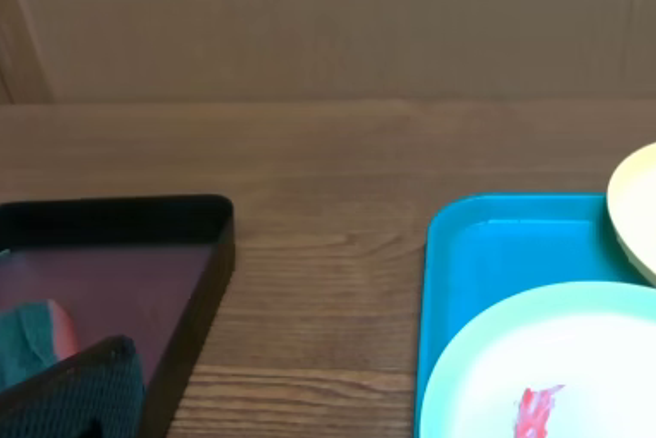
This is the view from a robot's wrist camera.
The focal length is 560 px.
<question>Which side of the fingers is the dark maroon tray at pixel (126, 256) on, and how far over? Roughly is fine. Say it as you would aloud.</question>
<answer>twenty centimetres left</answer>
<question>Along the viewing direction, how far away is the dark maroon tray? Roughly is fine. Say it as you would aloud.</question>
<answer>thirty-nine centimetres</answer>
